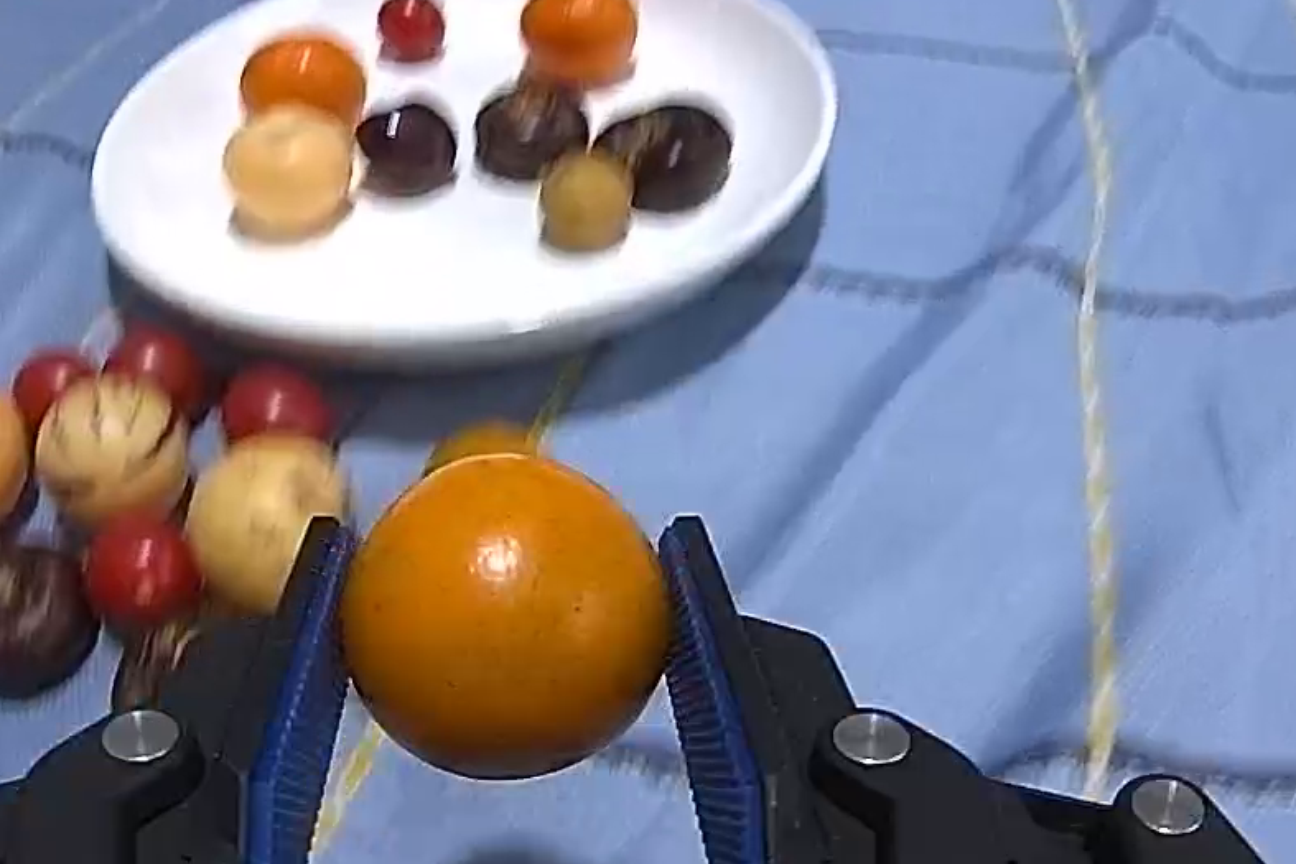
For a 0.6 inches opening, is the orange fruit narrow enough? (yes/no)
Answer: No.
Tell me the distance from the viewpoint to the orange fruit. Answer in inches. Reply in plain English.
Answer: The camera is separated from the orange fruit by 3.9 inches.
